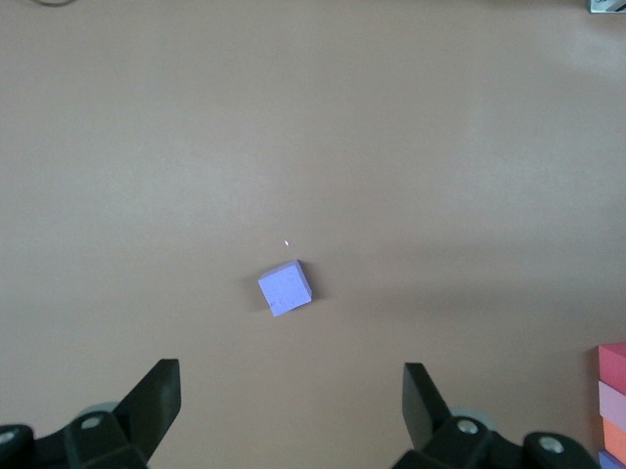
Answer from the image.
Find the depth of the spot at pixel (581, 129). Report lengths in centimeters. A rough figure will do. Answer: About 60 centimeters.
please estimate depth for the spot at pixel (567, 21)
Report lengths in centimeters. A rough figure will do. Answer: About 59 centimeters.
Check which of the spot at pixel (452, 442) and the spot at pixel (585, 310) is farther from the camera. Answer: The spot at pixel (585, 310).
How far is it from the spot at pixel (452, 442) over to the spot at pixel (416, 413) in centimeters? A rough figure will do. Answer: About 3 centimeters.
